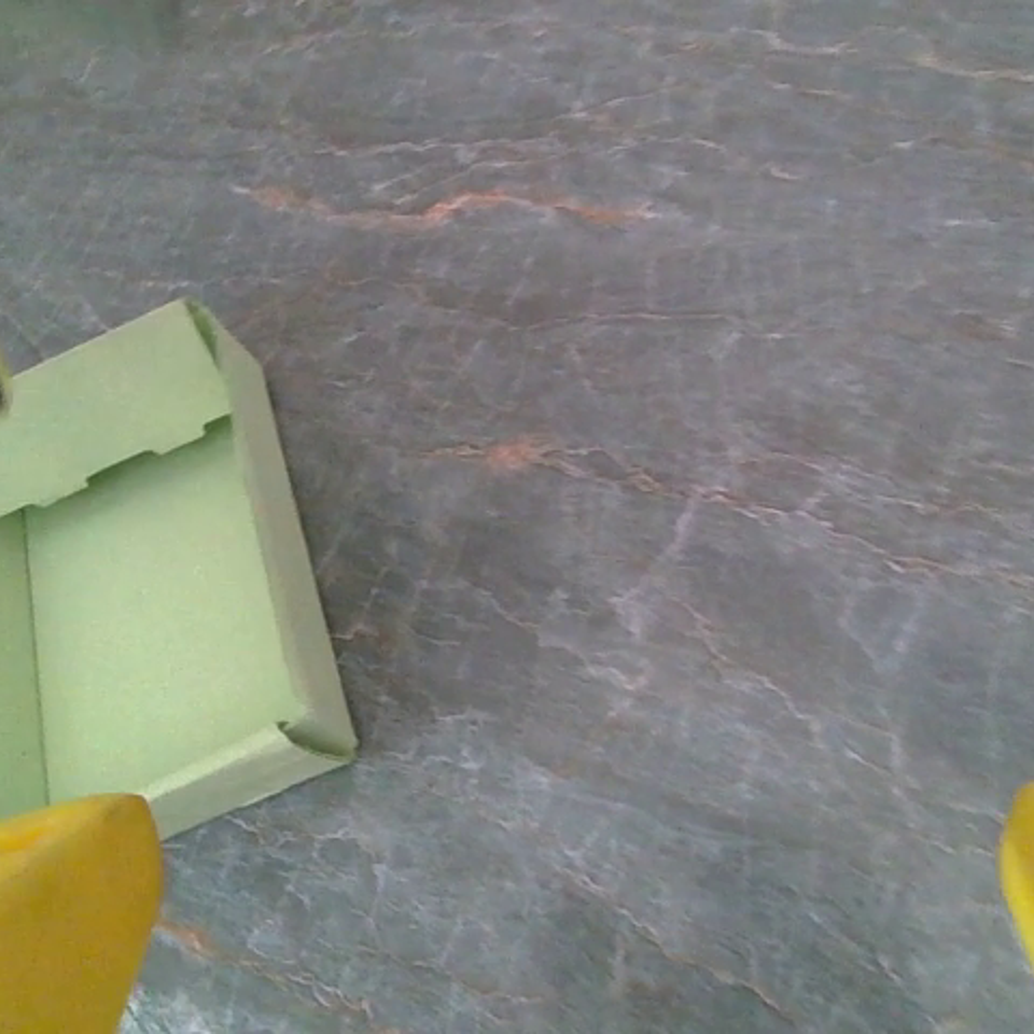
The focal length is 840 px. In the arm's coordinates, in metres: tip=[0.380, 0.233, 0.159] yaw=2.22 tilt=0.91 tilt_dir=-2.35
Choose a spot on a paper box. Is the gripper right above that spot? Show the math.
Paper box: pixel (98, 604)
Spot straight below the gripper: (675, 873)
Error right in the picture ≈ -0.189 m
Error up in the picture ≈ 0.085 m
Picture right, in the arm's axes = (cos(yaw), sin(yaw)) = (cos(2.22), sin(2.22)) = (-0.605, 0.797)
Picture up, in the arm's axes = (-sin(yaw), cos(yaw)) = (-0.797, -0.605)
Move = error right × picture right + error up × picture up = -0.189 × (-0.605, 0.797) + 0.085 × (-0.797, -0.605) = (0.047, -0.202) m
Goal = tip + move = (0.380, 0.233) + (0.047, -0.202) = (0.427, 0.031) m
Length of the move = √(0.047² + (-0.202)²) = 0.207 m
Lined up (within 0.02 m)? 0.207 ≥ 0.02, so no
